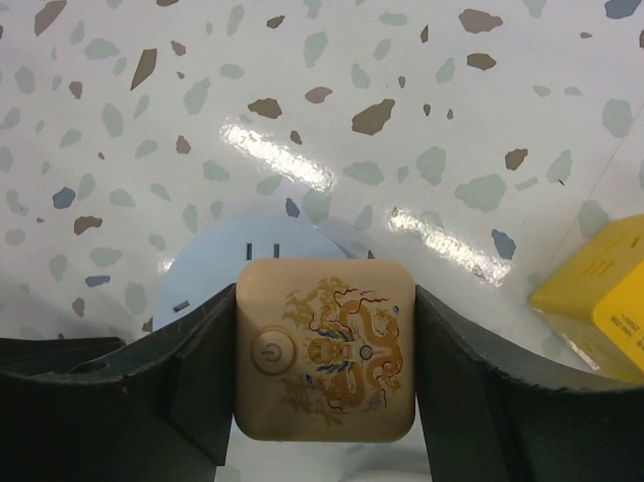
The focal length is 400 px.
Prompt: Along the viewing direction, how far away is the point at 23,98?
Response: Maybe 0.247 meters.

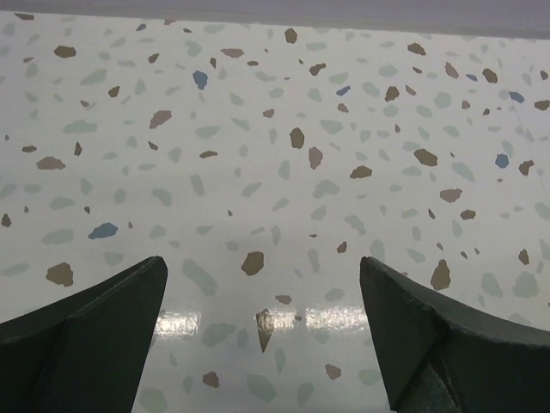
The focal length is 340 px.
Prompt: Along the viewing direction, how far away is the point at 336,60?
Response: Maybe 0.321 meters.

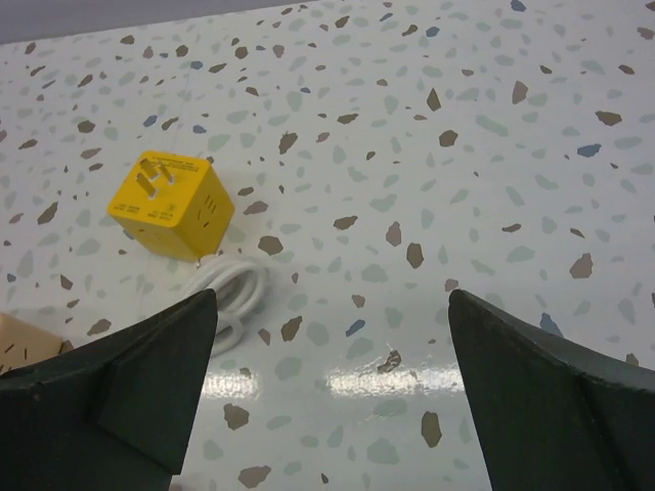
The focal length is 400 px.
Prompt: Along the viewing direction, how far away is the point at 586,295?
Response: Maybe 0.272 meters.

